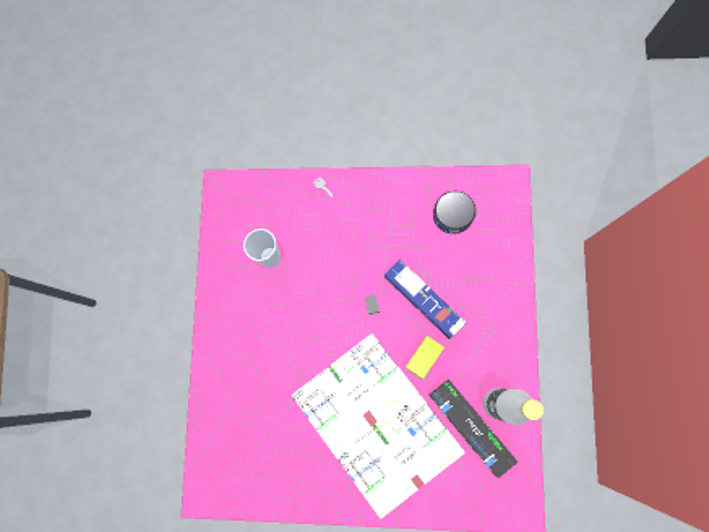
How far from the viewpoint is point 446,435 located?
3.249 ft

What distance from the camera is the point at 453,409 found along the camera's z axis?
3.167 ft

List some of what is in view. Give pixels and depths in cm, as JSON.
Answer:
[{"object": "can", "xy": [455, 211], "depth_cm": 105.9}, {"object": "cup", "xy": [262, 247], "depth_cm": 107.4}, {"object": "bottle", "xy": [511, 406], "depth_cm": 83.4}, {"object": "box", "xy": [472, 429], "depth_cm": 95.6}]

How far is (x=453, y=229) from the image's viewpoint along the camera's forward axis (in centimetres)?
105.3

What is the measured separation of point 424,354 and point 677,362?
0.618 metres

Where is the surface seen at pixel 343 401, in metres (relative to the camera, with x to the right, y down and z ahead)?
(-0.022, 0.278, 1.014)

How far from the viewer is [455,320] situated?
39.69 inches

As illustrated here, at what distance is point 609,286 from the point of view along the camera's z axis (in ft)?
4.980

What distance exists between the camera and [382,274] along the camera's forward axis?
1.071 meters

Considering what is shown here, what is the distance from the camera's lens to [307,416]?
1.010 meters

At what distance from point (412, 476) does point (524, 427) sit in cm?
23.9

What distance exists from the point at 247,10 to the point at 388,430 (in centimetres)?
169.2

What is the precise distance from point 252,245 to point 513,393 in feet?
1.866

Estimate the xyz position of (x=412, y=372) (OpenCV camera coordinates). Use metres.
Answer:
(0.115, 0.210, 0.984)

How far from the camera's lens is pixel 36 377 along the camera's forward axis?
5.555ft
